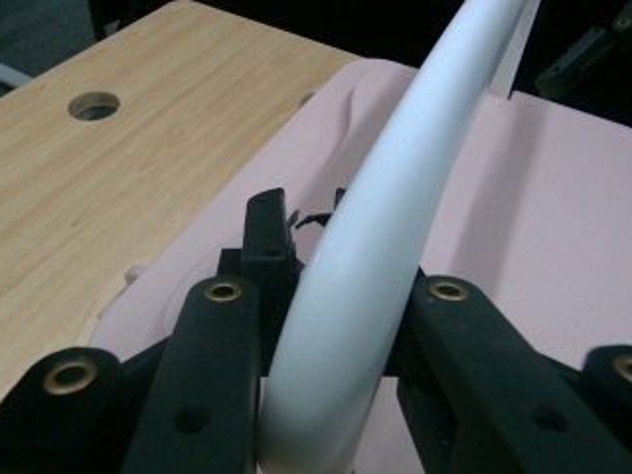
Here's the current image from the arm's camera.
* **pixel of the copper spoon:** Not found
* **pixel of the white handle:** column 374, row 245
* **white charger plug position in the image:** Can't see any white charger plug
